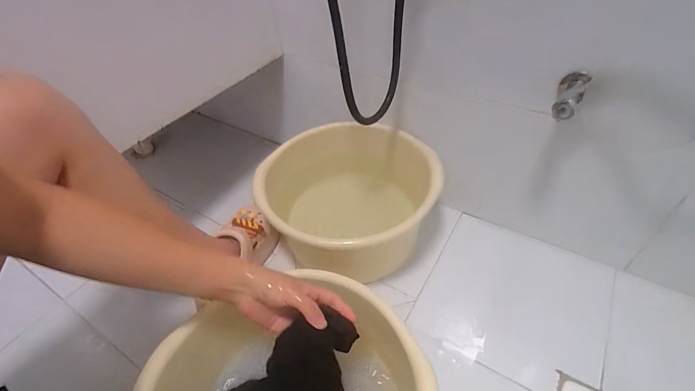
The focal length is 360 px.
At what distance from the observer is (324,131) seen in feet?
2.628

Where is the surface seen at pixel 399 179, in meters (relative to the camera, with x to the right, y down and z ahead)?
(0.118, -0.037, 0.802)

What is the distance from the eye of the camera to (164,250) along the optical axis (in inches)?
15.30

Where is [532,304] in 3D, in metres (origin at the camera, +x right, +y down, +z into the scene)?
(0.339, 0.199, 0.656)

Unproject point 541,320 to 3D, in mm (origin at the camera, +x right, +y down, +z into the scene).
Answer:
(343, 220, 632)

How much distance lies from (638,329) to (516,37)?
0.569m

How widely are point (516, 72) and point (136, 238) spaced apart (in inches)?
25.49

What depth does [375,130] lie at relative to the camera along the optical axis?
0.784 metres

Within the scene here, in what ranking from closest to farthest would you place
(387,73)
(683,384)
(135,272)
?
1. (135,272)
2. (683,384)
3. (387,73)

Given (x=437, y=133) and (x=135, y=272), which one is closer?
(x=135, y=272)

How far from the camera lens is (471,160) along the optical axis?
30.94 inches

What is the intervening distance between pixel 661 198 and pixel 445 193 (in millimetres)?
384

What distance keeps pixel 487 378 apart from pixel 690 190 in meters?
0.430

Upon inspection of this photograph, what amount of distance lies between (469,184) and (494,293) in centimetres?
24.6

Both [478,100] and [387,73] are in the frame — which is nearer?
[478,100]

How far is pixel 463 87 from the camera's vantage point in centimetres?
70.0

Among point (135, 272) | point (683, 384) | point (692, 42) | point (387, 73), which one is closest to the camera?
point (135, 272)

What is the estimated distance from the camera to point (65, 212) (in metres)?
0.337

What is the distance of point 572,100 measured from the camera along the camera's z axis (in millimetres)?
483

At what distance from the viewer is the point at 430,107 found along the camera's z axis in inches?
29.60

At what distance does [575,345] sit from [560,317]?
51 millimetres

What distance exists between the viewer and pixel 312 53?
86.1cm
